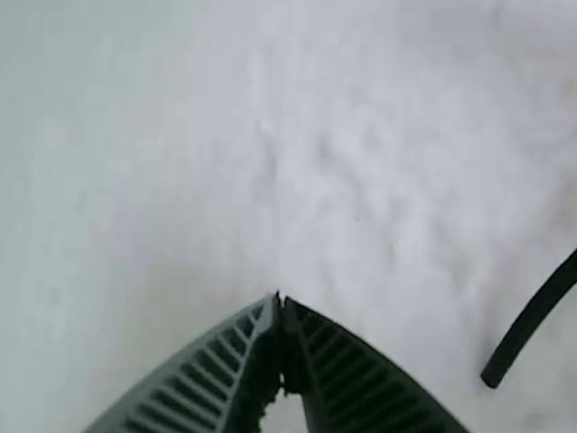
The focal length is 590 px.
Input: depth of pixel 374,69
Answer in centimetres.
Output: 17.6 cm.
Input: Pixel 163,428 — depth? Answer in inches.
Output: 3.6 in.
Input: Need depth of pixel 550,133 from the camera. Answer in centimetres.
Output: 15.4 cm.
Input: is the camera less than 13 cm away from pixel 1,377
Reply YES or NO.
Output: NO.
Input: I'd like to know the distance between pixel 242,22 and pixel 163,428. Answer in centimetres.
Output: 14.6 cm.
